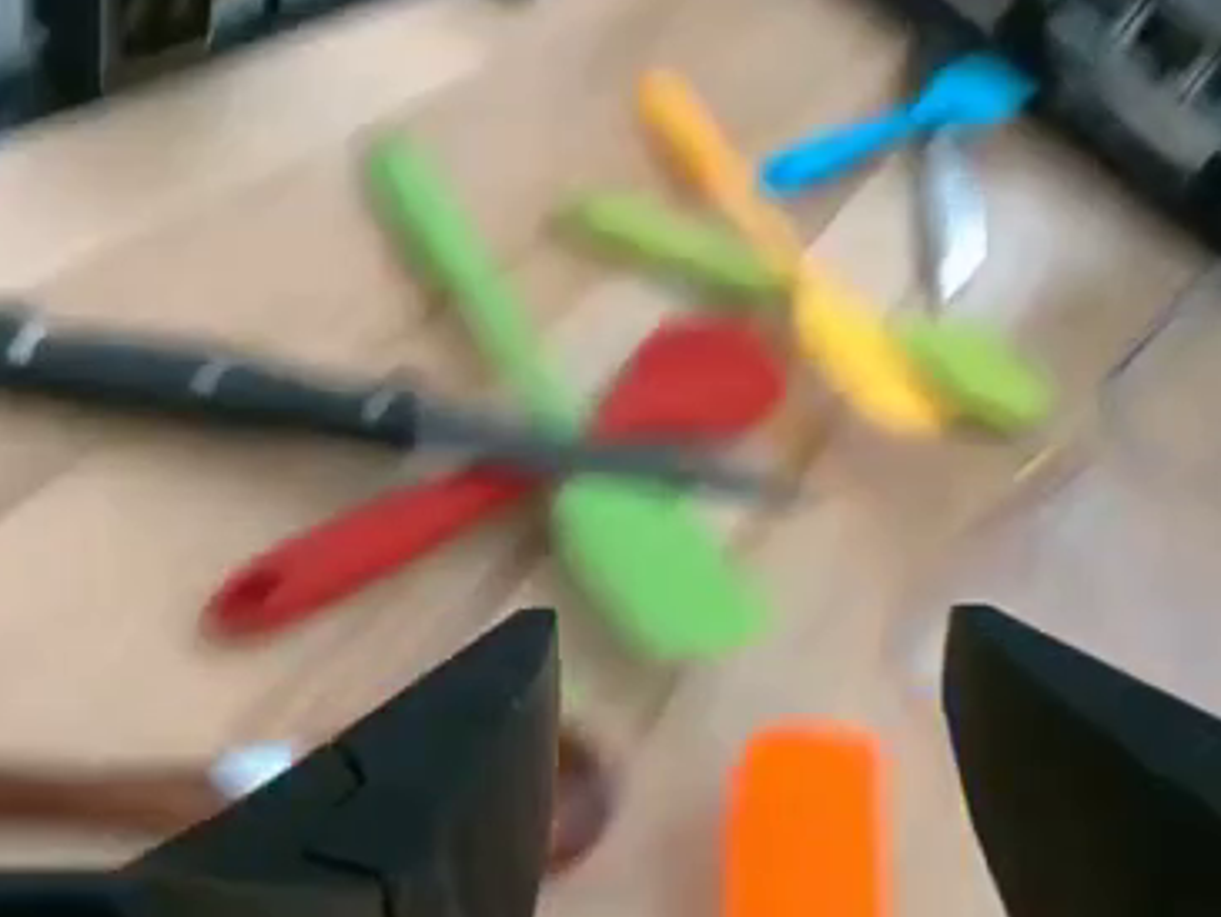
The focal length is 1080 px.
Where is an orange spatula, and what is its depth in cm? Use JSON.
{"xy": [807, 865], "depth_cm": 23.3}
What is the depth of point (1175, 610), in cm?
39.6
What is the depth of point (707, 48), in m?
0.502
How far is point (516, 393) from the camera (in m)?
0.311
